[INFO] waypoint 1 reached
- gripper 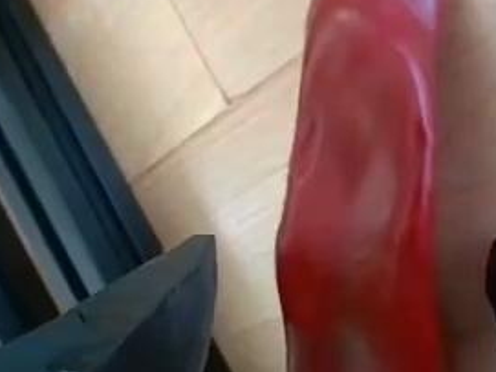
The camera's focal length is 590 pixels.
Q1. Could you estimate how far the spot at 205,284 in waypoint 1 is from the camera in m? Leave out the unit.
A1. 0.098

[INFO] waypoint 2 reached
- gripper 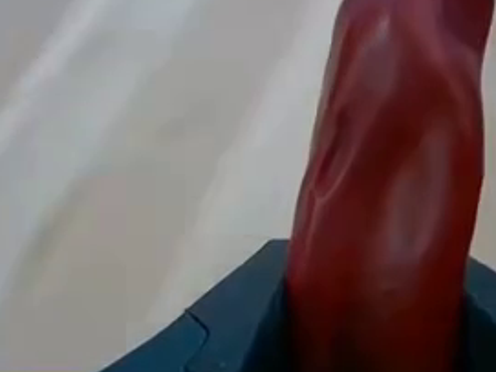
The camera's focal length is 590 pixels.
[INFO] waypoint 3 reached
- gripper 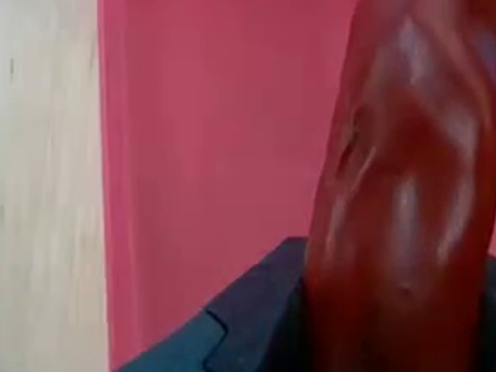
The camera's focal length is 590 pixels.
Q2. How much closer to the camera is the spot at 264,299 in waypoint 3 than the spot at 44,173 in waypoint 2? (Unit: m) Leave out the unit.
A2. 0.170

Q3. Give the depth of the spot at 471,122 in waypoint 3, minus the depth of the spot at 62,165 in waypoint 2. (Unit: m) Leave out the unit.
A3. -0.172

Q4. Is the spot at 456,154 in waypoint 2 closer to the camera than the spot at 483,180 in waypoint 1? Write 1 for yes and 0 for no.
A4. 1

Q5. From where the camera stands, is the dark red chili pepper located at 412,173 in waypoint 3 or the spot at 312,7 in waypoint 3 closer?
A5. dark red chili pepper located at 412,173 in waypoint 3

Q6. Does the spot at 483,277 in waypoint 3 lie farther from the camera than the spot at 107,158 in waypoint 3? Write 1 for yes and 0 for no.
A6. 0

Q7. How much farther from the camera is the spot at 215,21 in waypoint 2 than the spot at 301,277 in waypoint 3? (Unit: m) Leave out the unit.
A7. 0.182

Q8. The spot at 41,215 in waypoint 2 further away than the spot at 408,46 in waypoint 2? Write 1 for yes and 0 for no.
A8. 1

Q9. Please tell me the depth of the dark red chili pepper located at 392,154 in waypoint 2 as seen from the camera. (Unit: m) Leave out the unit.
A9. 0.079

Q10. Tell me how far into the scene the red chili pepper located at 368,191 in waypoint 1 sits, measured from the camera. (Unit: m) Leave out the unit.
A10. 0.088

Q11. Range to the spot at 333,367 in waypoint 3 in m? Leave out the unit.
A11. 0.083

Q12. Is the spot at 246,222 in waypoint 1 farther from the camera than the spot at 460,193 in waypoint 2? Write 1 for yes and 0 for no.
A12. 1

